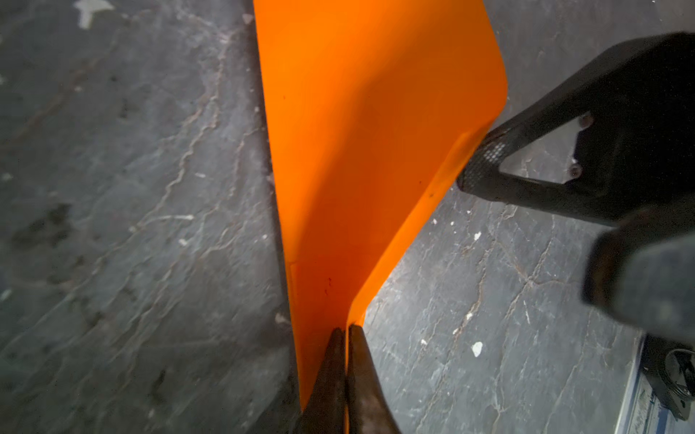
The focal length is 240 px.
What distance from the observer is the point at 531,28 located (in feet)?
0.582

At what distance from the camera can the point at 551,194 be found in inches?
3.93

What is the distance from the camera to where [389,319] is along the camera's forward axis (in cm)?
10.8

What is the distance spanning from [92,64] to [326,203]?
8.3 cm

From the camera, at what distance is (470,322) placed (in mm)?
128

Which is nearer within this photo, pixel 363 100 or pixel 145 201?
pixel 145 201

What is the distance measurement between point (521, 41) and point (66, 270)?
0.259 meters

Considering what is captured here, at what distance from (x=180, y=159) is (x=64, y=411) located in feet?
0.233

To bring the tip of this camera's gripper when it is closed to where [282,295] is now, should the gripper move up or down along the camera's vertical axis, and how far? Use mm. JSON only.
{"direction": "up", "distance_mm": 20}

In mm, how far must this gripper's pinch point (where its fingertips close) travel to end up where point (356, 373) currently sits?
21

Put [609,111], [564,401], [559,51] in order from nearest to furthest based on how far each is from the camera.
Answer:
1. [609,111]
2. [564,401]
3. [559,51]

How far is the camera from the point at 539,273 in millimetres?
156

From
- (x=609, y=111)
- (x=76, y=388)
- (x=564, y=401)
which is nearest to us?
(x=76, y=388)

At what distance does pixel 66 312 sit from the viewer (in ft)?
0.220

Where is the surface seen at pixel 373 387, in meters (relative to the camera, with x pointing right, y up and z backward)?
(0.008, -0.048, -0.069)

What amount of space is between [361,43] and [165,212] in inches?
3.70

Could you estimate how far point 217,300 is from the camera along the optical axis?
0.082 m

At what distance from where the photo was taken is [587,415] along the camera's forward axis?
6.50 inches

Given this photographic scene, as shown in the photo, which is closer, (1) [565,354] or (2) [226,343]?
(2) [226,343]

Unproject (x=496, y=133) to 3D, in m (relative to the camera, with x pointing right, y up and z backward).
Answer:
(0.055, 0.025, -0.090)

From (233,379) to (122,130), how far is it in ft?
0.274

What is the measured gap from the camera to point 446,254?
12.5 centimetres

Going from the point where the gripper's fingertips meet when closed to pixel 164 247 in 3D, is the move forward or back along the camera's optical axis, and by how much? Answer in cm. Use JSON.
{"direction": "back", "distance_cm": 1.7}

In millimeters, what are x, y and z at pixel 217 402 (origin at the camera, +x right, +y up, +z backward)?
(-42, -60, -80)

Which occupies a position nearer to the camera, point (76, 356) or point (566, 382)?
point (76, 356)

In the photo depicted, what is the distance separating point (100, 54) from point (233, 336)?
0.306 feet

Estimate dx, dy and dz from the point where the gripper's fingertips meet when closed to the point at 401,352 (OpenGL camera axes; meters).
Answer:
(0.026, -0.011, -0.016)
